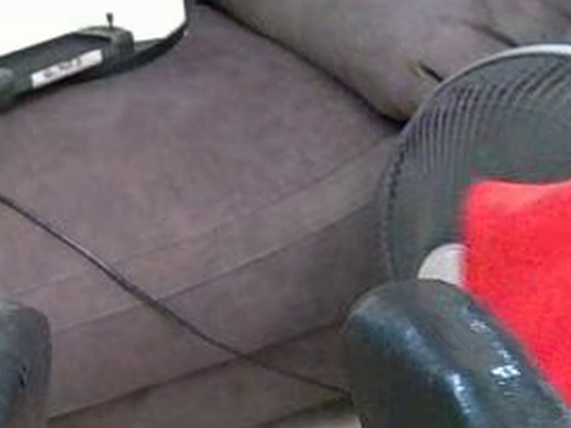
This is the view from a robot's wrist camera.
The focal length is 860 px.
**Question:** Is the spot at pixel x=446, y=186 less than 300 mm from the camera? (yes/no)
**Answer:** No.

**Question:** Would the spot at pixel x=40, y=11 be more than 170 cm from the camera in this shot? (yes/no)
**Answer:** No.

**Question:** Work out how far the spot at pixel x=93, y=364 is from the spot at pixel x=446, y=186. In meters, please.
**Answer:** 0.349 m.

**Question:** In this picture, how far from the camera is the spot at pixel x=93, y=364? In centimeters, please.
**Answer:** 76.6 cm.

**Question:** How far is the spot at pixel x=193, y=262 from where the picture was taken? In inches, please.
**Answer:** 30.3 in.

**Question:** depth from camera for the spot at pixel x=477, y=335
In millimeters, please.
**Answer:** 86 mm.

